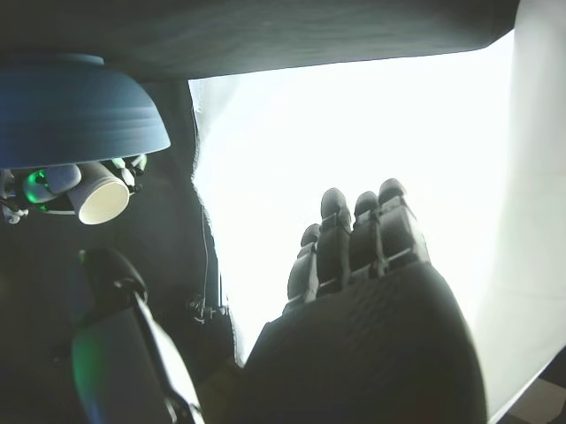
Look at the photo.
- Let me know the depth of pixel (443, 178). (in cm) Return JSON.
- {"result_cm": 25.7}
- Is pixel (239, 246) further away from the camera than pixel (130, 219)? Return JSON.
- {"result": false}
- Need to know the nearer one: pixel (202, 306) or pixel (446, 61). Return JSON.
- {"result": "pixel (446, 61)"}
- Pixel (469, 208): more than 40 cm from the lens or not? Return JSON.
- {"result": false}
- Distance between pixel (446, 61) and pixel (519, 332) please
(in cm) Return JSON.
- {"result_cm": 24.0}
